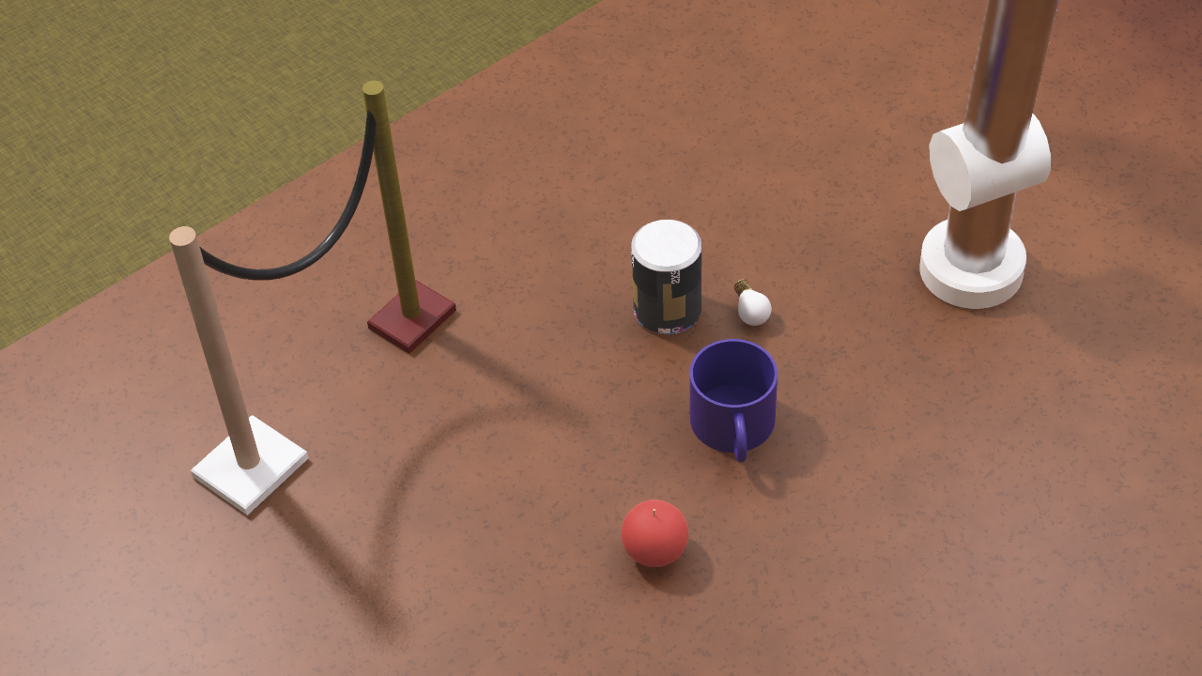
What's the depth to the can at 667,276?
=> 2.05 metres
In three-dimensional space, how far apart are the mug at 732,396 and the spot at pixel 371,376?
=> 0.39 metres
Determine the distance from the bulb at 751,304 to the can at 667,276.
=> 0.11 metres
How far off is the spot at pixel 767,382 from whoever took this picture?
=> 2.03 metres
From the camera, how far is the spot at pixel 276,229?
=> 2.24 metres
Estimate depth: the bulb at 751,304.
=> 2.10 metres
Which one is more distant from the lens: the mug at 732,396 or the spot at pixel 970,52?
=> the spot at pixel 970,52
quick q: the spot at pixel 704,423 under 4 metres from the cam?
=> yes
